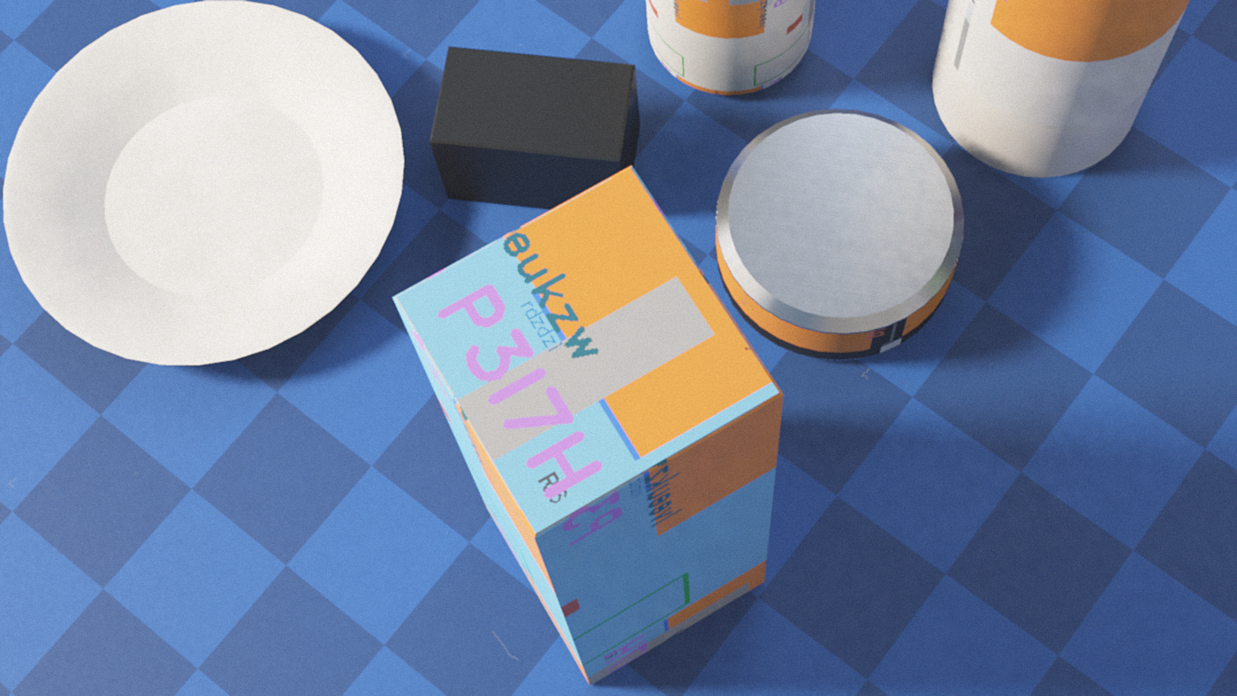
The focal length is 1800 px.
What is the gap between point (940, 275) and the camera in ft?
1.999

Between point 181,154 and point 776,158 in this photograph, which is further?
point 181,154

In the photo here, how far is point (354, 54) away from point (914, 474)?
25.5 centimetres

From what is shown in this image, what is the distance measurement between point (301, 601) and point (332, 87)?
19.2 centimetres

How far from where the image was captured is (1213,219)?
0.647m

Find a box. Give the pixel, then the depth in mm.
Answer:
(532,126), 621 mm

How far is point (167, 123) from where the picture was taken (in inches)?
26.72

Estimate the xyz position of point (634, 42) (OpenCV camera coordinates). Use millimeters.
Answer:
(6, -116, 685)

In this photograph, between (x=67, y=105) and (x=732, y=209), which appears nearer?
(x=732, y=209)

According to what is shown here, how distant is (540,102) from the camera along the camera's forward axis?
625 millimetres

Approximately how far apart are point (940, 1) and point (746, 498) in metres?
0.271

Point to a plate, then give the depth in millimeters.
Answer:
(203,182), 669 millimeters

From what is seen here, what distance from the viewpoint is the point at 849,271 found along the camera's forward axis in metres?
0.610

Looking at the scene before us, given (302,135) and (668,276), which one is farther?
(302,135)

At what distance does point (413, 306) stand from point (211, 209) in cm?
25.0

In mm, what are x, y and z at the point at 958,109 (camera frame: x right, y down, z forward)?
(122, -86, 646)

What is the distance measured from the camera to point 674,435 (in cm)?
42.5

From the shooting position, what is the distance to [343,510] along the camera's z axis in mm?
626

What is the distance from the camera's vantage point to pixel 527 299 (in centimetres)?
43.9
